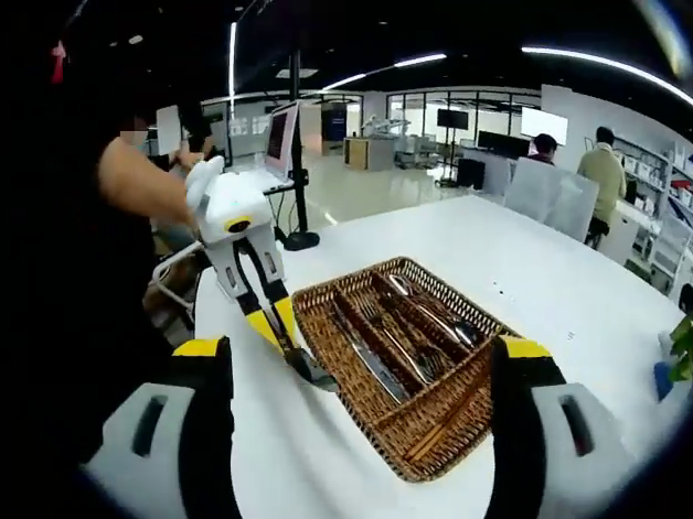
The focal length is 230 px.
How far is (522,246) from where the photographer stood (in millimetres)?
589

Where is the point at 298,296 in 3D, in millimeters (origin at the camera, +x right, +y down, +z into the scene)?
(-83, 65, 396)

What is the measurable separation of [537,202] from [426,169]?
4718 millimetres

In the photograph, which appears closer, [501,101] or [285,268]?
[285,268]

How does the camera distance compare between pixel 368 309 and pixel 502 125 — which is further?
pixel 502 125

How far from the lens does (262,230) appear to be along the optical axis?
0.809ft

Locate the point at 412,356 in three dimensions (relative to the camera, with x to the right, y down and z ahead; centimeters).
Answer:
(9.8, 15.0, 32.5)

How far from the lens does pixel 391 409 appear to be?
255mm

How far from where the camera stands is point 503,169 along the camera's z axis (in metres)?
3.363

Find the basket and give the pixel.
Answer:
(434, 453)

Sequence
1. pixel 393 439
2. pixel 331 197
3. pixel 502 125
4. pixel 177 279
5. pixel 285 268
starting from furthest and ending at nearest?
pixel 502 125
pixel 331 197
pixel 177 279
pixel 285 268
pixel 393 439

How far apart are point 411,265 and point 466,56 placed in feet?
17.189

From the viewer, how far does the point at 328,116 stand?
5.467m

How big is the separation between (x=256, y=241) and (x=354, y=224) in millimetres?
535

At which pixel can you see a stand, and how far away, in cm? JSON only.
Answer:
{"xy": [298, 198], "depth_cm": 85.1}

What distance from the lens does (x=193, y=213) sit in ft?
0.598

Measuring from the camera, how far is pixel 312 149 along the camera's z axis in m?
5.820

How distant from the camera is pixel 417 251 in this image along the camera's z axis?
0.594 metres

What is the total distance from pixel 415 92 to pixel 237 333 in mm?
6738
